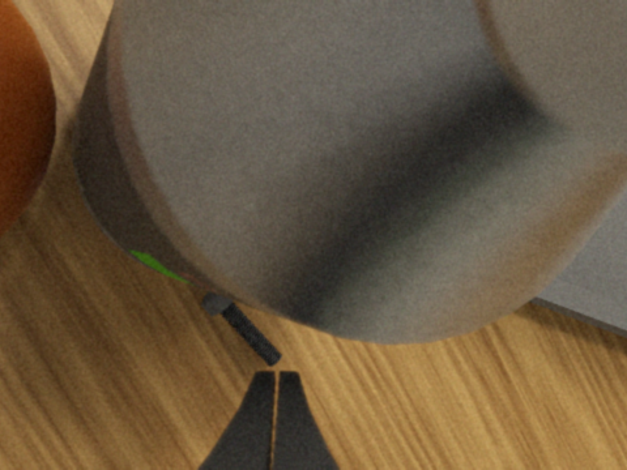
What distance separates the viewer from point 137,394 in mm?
190

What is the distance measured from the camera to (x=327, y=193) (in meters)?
0.068

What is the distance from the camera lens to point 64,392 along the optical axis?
0.183 metres

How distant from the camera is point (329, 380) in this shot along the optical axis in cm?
20.9

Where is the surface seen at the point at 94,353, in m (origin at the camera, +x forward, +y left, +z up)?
(0.186, 0.056, -0.030)

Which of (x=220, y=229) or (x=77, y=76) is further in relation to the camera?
(x=77, y=76)

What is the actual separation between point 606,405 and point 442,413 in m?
0.062

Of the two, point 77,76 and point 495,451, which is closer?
point 77,76

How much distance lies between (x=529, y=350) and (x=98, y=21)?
160 millimetres

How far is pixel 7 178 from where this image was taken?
13.0 cm

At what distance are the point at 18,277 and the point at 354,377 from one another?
0.314 feet

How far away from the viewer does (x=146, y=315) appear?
190mm

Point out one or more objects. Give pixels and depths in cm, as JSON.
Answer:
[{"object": "bolt", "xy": [242, 327], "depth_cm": 19.4}, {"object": "bottle", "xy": [382, 146], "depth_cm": 6.3}]

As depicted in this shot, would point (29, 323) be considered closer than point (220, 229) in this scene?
No

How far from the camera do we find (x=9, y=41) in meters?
0.129

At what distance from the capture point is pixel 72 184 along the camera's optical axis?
0.602 feet

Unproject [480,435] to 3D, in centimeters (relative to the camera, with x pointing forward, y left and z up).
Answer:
(22.7, -5.1, -6.2)

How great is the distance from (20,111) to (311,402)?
0.381ft
